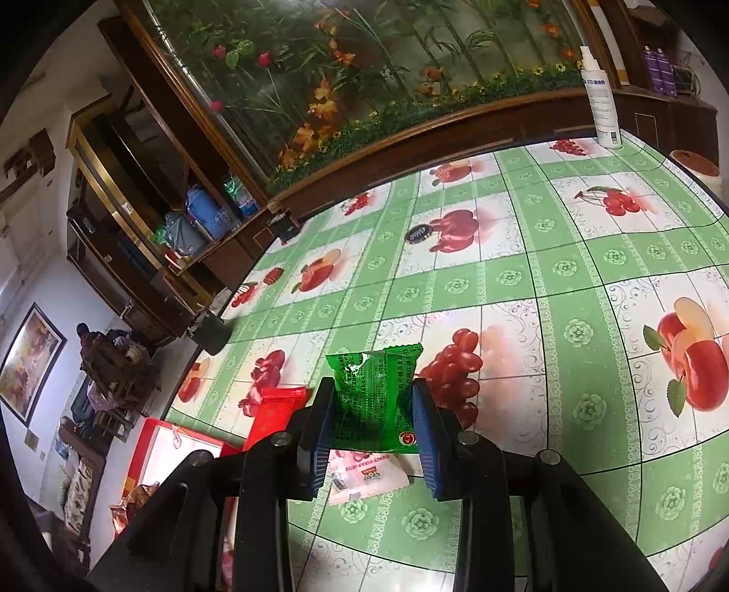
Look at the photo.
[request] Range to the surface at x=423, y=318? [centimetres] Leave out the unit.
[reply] 24.1
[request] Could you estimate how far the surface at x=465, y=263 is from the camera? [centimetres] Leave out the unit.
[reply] 26.2
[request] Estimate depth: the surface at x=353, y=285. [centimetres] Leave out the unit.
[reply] 33.1
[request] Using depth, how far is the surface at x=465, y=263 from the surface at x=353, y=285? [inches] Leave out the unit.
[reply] 5.3
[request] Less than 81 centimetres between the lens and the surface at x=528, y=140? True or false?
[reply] True.
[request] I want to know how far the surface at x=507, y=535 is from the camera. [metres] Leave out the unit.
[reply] 0.041
